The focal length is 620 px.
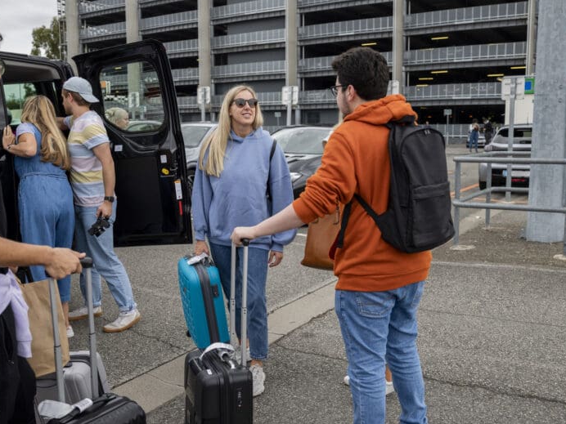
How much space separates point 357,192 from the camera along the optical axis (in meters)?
2.63

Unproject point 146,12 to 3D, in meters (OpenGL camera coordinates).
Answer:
(-13.19, 19.32, -59.80)

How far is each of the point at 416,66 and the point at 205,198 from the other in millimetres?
43975

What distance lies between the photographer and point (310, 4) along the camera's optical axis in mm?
49016

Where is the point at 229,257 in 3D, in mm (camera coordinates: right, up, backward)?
(-321, -274, -3707)

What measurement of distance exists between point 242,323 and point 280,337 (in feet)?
6.09

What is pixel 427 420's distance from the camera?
10.5 ft

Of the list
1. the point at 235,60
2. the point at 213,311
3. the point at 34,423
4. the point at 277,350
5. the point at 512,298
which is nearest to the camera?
the point at 34,423

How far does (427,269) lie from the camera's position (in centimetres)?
279

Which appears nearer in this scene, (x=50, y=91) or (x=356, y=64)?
(x=356, y=64)

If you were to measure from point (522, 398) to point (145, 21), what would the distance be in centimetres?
5910

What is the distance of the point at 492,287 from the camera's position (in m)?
5.80

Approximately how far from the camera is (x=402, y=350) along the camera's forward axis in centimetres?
286

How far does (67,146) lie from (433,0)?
46099mm

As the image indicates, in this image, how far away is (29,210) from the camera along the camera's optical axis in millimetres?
4403

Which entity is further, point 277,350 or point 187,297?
point 277,350

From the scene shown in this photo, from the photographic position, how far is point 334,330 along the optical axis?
4.77 metres

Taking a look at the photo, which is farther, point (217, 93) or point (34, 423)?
point (217, 93)

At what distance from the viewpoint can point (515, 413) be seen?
3.40 meters

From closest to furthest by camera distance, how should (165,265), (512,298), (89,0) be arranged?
(512,298) → (165,265) → (89,0)

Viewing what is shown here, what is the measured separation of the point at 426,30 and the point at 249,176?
44243 millimetres

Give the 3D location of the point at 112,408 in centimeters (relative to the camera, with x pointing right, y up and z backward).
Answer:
(-61, -70, -220)

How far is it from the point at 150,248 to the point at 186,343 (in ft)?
12.2
